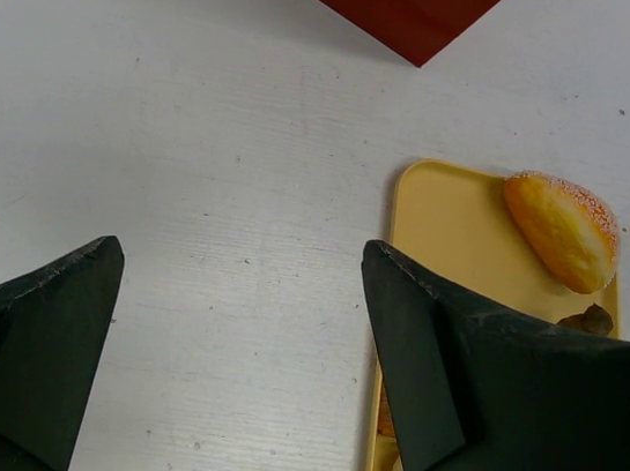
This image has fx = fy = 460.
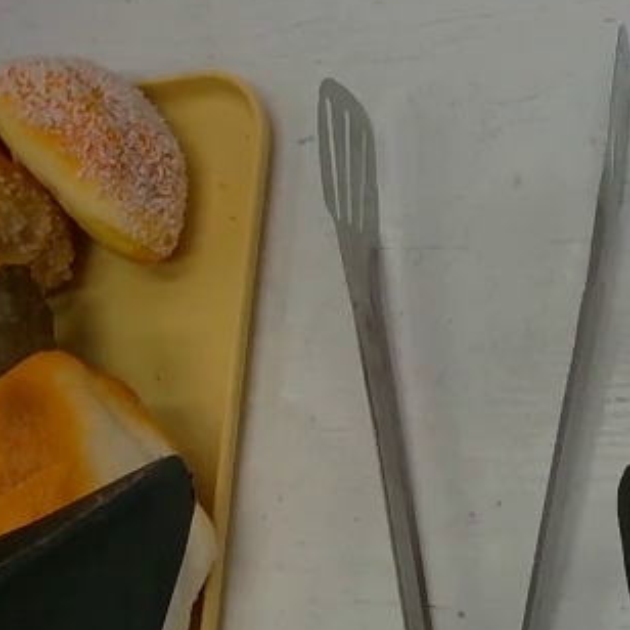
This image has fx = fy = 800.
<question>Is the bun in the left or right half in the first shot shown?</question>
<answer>right</answer>
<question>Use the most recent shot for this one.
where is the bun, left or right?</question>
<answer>left</answer>
